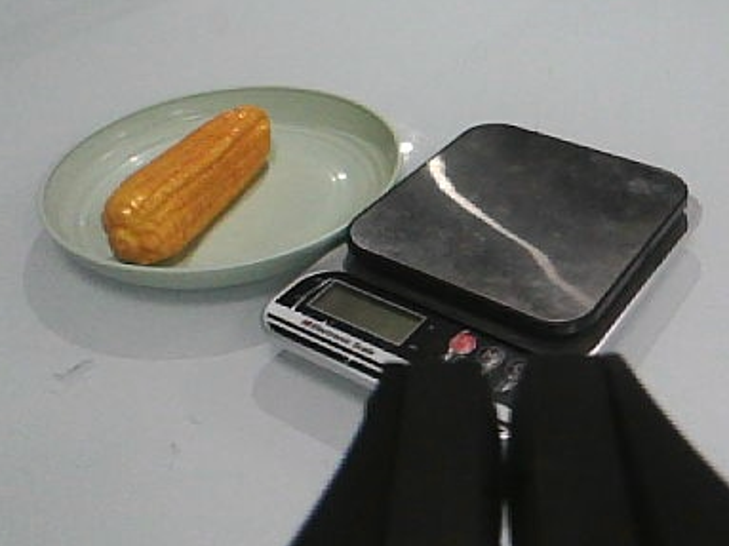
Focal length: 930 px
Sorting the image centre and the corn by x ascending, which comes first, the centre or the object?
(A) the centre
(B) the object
B
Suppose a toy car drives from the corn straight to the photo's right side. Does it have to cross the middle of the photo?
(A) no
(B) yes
B
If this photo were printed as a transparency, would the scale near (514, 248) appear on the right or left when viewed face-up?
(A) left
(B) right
B
